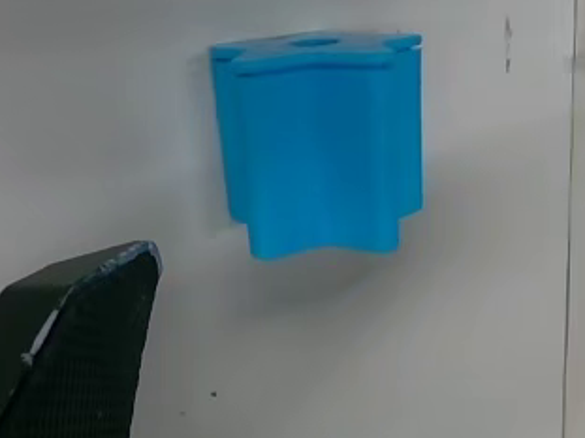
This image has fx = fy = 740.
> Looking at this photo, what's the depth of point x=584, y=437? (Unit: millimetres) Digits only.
217
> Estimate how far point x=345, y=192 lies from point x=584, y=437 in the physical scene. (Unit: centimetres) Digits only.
14.8
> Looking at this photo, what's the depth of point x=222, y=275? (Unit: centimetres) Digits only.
13.1
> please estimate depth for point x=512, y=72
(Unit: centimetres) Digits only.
16.8
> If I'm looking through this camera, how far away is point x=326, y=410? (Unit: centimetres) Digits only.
15.0
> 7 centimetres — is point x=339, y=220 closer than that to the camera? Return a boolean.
False
